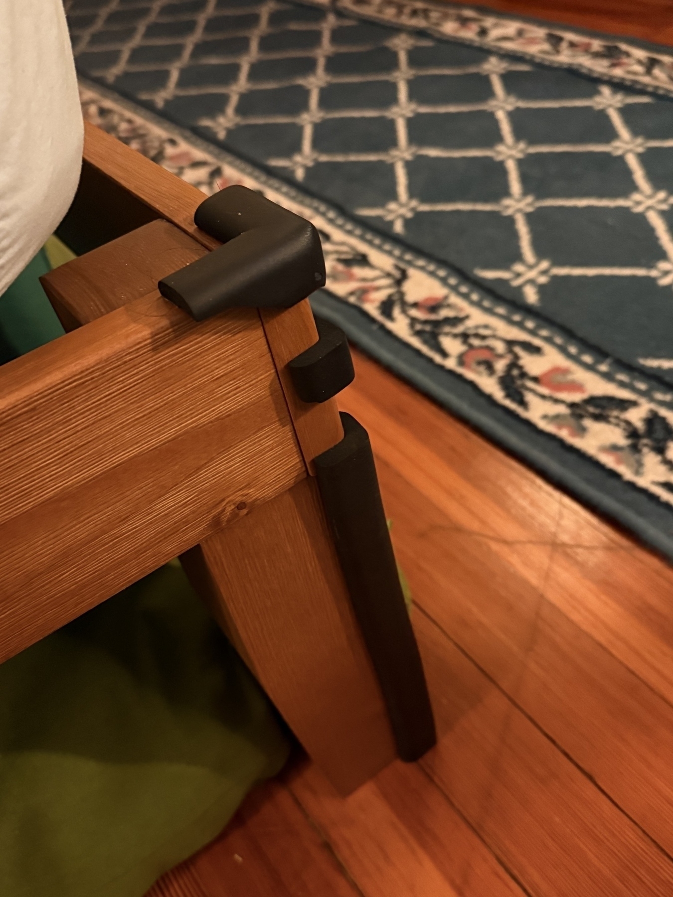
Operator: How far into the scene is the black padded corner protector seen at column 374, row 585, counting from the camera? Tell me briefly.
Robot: Roughly 20.7 inches.
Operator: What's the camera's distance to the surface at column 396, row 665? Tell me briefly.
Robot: About 23.1 inches from the camera.
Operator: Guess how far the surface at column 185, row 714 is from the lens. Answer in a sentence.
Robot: The depth is 24.1 inches.
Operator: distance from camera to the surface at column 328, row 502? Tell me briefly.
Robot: Estimated at 18.7 inches.
